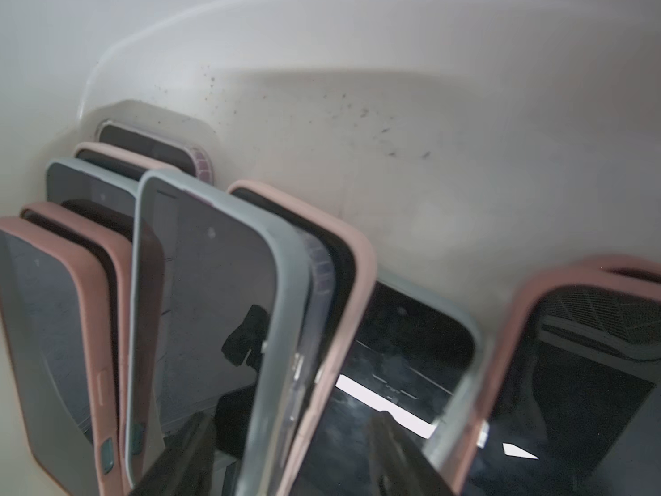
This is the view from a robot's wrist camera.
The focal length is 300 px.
Question: Up or down, and how much, to bring the fingers in line with the matte pink-cased phone near column 80, row 264 in the wrist camera picture in centimeters? Answer in JSON. Positive means down.
Answer: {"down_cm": -3.1}

Question: By how much should the gripper move forward to bring its tips level with the matte pink-cased phone near column 80, row 264 in centimeters? Answer in JSON.
Answer: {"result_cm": 3.1}

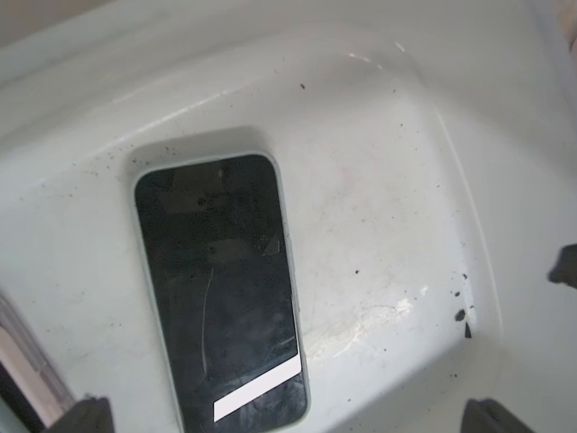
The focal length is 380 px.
Question: By how much should the gripper move forward to bring its tips level with the phone near column 214, row 238 in centimeters? Answer in JSON.
Answer: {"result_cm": 10.5}

